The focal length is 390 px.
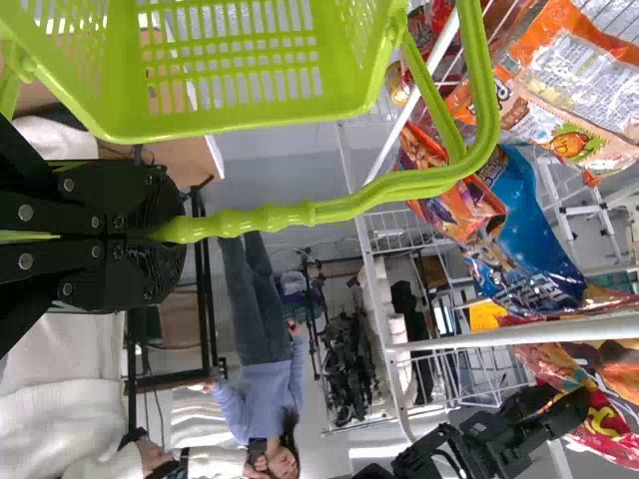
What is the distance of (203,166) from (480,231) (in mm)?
1117

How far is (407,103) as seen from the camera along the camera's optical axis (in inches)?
17.44

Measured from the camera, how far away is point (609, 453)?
50.2 centimetres

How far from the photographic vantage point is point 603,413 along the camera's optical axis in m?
0.491

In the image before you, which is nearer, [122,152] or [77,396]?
[77,396]

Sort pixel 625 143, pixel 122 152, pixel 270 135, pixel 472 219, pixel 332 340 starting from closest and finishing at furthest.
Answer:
pixel 625 143, pixel 472 219, pixel 122 152, pixel 270 135, pixel 332 340

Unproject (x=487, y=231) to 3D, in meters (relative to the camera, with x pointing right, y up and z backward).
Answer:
(0.245, 0.007, -0.568)

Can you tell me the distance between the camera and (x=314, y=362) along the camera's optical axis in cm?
307.8

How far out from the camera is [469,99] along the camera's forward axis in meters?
0.426

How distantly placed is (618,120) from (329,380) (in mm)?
2702

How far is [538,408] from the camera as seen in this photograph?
0.526 m

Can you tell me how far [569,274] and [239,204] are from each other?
6.141 feet

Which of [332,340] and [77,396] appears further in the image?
[332,340]

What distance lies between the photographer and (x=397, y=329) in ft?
9.090

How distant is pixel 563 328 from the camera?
0.254 m

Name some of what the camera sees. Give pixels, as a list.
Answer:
- green basket handle (328, 210)
- slotted green basket (240, 125)

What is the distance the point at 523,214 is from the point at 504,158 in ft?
0.297

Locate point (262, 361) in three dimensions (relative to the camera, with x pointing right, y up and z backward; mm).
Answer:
(-281, -626, -1943)
